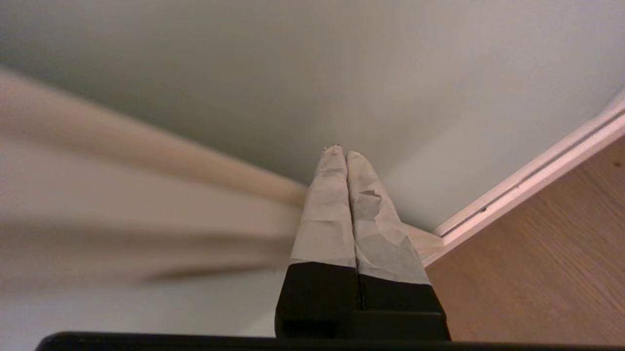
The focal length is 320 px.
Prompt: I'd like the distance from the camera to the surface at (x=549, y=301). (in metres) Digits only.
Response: 0.65

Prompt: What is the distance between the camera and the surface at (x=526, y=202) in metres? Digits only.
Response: 0.72

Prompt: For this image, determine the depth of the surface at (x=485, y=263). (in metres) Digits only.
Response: 0.71

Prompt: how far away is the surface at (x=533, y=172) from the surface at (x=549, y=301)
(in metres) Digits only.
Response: 0.27

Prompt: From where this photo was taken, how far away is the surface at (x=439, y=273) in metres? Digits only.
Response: 0.74

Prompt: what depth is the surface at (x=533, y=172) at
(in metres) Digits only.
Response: 0.64

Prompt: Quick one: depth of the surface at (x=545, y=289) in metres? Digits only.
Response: 0.66

